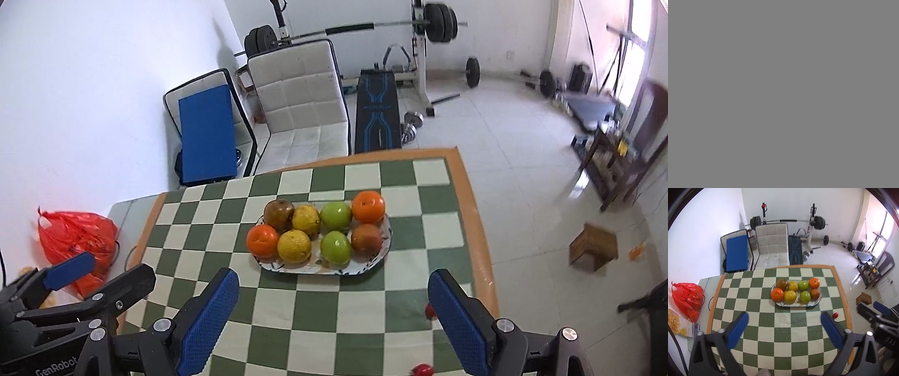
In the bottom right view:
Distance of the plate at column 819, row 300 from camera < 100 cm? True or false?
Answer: True.
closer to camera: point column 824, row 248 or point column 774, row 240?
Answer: point column 774, row 240
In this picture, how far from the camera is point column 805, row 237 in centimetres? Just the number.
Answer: 199
